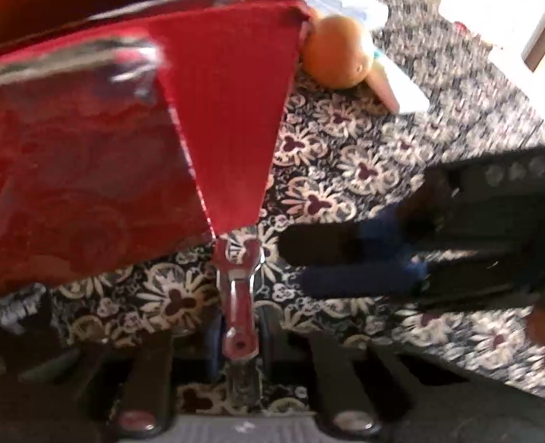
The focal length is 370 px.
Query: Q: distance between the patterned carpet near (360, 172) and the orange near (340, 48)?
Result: roughly 8.8 cm
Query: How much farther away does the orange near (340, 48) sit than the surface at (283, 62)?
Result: roughly 12.0 cm
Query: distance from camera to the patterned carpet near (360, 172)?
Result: roughly 23.4 cm
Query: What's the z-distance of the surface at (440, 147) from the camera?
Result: roughly 26.7 cm
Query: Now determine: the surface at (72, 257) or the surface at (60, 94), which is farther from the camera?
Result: the surface at (72, 257)
